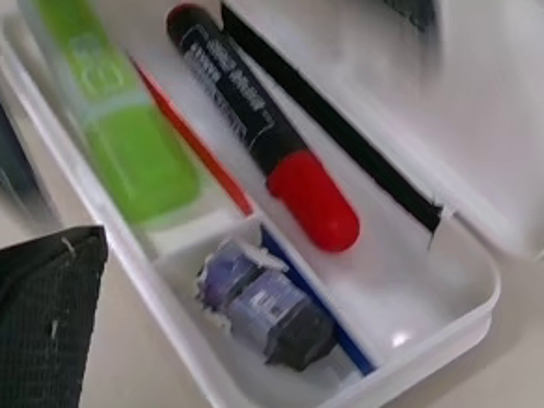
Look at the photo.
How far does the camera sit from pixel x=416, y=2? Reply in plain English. The estimated depth of pixel x=416, y=2 from the camera is 5.8 inches.
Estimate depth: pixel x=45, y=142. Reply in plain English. Measured from the camera, pixel x=45, y=142 is 10.5 inches away.
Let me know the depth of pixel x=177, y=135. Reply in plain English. The range from the camera to pixel x=177, y=135 is 9.9 inches.
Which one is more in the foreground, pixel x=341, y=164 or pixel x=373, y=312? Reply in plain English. Comparing how far pixel x=341, y=164 and pixel x=373, y=312 are from the camera, the nearer is pixel x=373, y=312.
